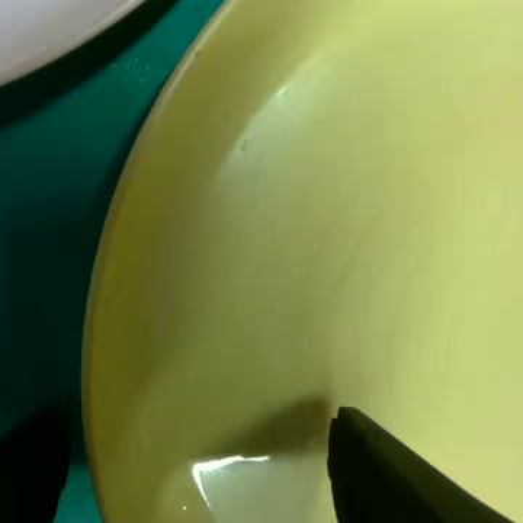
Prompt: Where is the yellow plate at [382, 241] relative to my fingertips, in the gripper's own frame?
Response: Right by 37 mm / up by 34 mm / forward by 16 mm

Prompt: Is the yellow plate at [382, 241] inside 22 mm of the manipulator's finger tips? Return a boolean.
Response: False

